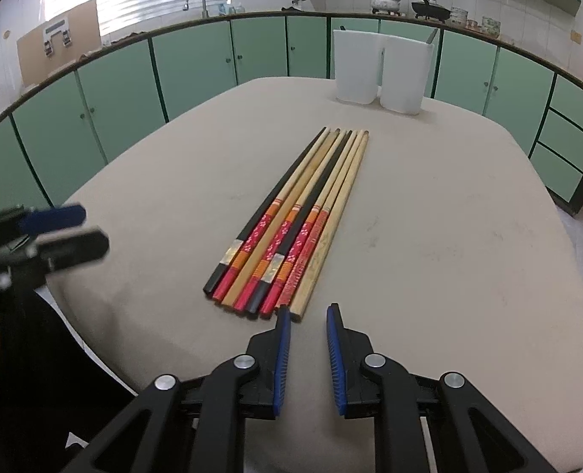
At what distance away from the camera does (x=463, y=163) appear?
0.763 ft

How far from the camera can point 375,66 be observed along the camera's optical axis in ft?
1.032

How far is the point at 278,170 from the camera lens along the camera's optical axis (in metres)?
0.228

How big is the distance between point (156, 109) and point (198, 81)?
29.5 centimetres

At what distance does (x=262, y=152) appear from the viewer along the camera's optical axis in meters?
0.254

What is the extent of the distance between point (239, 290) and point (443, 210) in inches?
6.36

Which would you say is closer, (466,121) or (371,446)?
(371,446)

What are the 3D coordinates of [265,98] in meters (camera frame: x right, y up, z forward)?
(-0.048, 0.239, 0.404)

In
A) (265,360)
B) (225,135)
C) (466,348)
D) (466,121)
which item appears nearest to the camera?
(265,360)

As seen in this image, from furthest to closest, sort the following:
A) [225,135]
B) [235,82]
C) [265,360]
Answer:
1. [235,82]
2. [225,135]
3. [265,360]

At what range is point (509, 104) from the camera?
937 mm

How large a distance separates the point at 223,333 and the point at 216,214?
0.096m

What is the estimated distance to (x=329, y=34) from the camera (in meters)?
1.606

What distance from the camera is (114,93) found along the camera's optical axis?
99.7cm

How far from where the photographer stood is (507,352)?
9.7 centimetres

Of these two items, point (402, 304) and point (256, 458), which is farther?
point (402, 304)

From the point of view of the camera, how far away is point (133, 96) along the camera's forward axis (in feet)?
3.556

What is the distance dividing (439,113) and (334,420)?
455 millimetres

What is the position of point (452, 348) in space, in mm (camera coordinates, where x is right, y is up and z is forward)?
(83, -58, 107)

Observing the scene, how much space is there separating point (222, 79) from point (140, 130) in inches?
22.70

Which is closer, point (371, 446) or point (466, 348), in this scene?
point (371, 446)

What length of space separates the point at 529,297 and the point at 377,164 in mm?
175

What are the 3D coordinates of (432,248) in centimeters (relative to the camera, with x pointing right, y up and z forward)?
(9.3, -0.8, 15.4)
